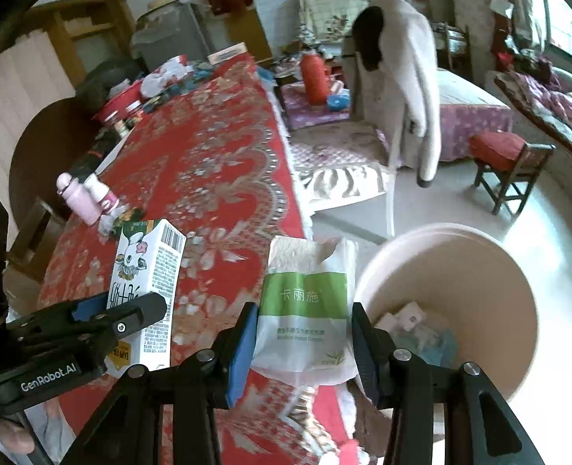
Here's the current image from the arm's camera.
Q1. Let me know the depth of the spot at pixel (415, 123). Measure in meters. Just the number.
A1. 0.538

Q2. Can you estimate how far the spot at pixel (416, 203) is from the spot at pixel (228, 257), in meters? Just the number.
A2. 1.168

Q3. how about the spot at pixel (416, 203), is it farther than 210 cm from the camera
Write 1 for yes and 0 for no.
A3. 0

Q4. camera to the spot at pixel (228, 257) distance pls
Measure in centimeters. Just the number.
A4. 28.1

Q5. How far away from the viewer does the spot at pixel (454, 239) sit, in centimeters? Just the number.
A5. 27.6

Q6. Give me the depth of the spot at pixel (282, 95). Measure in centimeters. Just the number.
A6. 149.8

